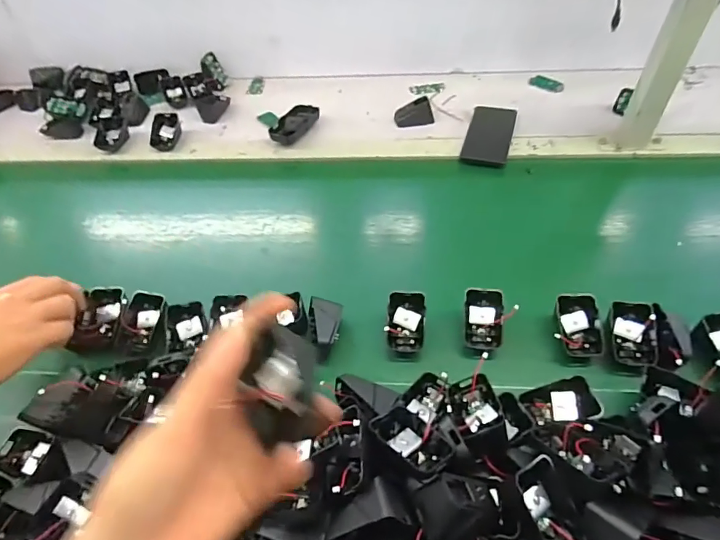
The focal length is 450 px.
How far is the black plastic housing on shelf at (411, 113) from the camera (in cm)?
79.7
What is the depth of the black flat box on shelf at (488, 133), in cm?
77.0
